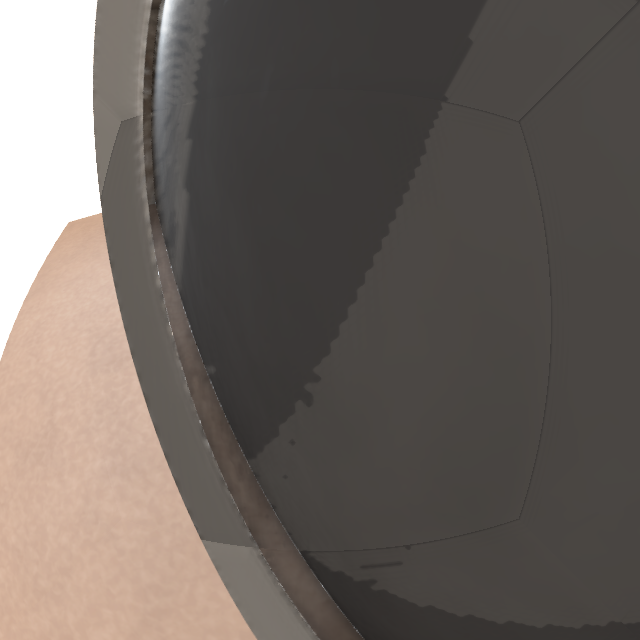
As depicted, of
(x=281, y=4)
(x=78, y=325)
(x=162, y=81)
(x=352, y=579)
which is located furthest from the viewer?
(x=78, y=325)

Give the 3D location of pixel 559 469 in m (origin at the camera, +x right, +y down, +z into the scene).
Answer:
(0.108, 0.068, 0.089)

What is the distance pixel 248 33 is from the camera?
0.715ft

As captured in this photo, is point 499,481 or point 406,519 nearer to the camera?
point 499,481

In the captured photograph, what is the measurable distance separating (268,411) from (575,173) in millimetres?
505

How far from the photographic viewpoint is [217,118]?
0.364 m

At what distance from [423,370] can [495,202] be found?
9.8 centimetres

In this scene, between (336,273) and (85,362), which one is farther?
(85,362)

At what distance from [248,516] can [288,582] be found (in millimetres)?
286

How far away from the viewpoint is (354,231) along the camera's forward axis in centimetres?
17.8

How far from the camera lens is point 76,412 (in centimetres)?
104.7

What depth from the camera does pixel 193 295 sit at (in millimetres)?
1070

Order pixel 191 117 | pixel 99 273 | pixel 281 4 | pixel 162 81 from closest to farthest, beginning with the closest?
pixel 281 4, pixel 191 117, pixel 162 81, pixel 99 273

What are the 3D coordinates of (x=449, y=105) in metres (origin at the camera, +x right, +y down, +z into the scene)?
(0.057, -0.094, 0.096)

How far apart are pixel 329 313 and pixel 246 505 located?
1.007 metres

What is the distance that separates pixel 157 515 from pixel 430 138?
1246mm

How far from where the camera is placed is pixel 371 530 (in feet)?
0.880

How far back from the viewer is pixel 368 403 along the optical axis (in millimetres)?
214

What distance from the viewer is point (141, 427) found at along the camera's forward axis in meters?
1.085

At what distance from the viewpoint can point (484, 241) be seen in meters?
0.107

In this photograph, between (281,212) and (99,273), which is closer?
(281,212)

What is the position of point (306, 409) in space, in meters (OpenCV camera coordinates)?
(-0.016, 0.103, 0.328)

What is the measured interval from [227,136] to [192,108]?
33.3 cm
